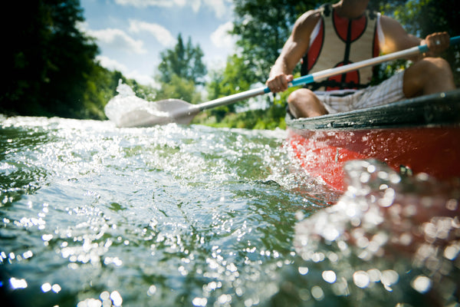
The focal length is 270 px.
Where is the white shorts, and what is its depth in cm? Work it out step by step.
Pixel: (363, 96)
Opposite edges: (323, 103), (402, 87)
Size in pixels = √((402 − 323)² + (103 − 87)²) = 81 px
Actual size ≈ 35.1 cm
Distance = focal length × actual size / size in pixels = 270 × 35.1 / 81 = 117.0 cm
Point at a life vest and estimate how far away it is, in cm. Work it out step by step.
Pixel: (342, 49)
Opposite edges: (320, 89), (367, 10)
Size in pixels = √((367 − 320)² + (89 − 10)²) = 92 px
Actual size ≈ 46.0 cm
Distance = focal length × actual size / size in pixels = 270 × 46.0 / 92 = 135.0 cm
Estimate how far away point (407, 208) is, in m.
0.535
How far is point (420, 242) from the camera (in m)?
0.505
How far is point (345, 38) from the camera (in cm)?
134.5
